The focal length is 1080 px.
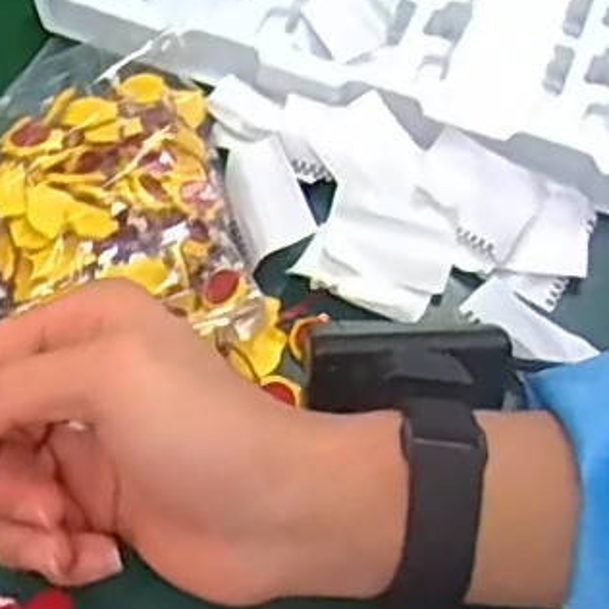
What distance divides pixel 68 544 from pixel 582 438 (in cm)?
15.9

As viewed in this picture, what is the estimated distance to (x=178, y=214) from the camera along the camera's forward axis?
1.454 ft

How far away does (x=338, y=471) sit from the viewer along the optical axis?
32.0cm

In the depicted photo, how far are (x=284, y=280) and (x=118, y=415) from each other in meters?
0.150

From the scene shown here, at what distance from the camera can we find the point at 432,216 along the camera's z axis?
1.506ft

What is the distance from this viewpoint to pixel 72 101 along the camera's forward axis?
1.553 feet

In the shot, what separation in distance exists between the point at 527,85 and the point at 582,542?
0.254 meters

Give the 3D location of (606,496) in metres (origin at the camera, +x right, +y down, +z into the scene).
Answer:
(0.090, 0.057, 0.331)

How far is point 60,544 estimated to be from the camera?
1.077 ft

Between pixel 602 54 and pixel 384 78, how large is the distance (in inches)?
4.03

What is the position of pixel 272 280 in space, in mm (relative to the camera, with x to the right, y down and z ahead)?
(-13, -10, 451)

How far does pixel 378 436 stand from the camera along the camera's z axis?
331 mm

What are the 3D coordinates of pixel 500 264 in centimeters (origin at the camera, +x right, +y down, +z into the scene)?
(8.2, -1.7, 45.0)

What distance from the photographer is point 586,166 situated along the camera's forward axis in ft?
1.515

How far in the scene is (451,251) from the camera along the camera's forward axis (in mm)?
453

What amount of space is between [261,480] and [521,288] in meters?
0.180

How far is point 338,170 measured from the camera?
1.532ft

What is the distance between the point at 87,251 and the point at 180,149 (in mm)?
70

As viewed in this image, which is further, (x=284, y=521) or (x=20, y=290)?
(x=20, y=290)
